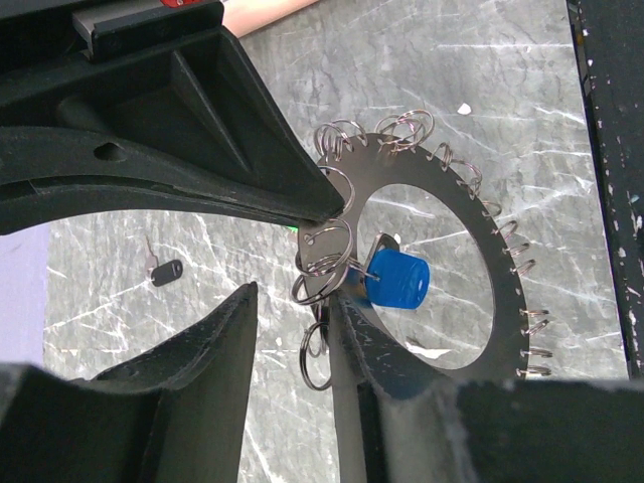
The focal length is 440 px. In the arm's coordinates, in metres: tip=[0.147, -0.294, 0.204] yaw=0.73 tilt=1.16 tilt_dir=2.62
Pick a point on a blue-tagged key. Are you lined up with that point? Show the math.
Blue-tagged key: at (395, 287)
Where the gripper would land if it went straight down: (461, 309)
Error right in the picture ≈ 0.018 m (measured in the arm's xy plane; from this camera angle, the point appears left of the landing spot)
Error up in the picture ≈ 0.005 m
Picture right, in the arm's axes = (cos(yaw), sin(yaw)) = (cos(0.73), sin(0.73)) = (0.745, 0.667)
Picture up, in the arm's axes = (-sin(yaw), cos(yaw)) = (-0.667, 0.745)
Move = error right × picture right + error up × picture up = 0.018 × (0.745, 0.667) + 0.005 × (-0.667, 0.745) = (0.010, 0.016) m
Target = tip + move = (0.147, -0.294) + (0.010, 0.016) = (0.157, -0.278) m
Distance to move = √(0.010² + 0.016²) = 0.019 m
Lined up (within 0.02 m)? 0.019 < 0.02, so yes
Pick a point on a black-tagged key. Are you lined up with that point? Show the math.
Black-tagged key: at (168, 272)
Where the gripper would land if it went straight down: (461, 309)
Error right in the picture ≈ -0.320 m
Error up in the picture ≈ 0.042 m
Picture right, in the arm's axes = (cos(yaw), sin(yaw)) = (cos(0.73), sin(0.73)) = (0.745, 0.667)
Picture up, in the arm's axes = (-sin(yaw), cos(yaw)) = (-0.667, 0.745)
Move = error right × picture right + error up × picture up = -0.320 × (0.745, 0.667) + 0.042 × (-0.667, 0.745) = (-0.266, -0.182) m
Target = tip + move = (0.147, -0.294) + (-0.266, -0.182) = (-0.119, -0.476) m
Distance to move = √((-0.266)² + (-0.182)²) = 0.322 m
Lined up (within 0.02 m)? 0.322 ≥ 0.02, so no
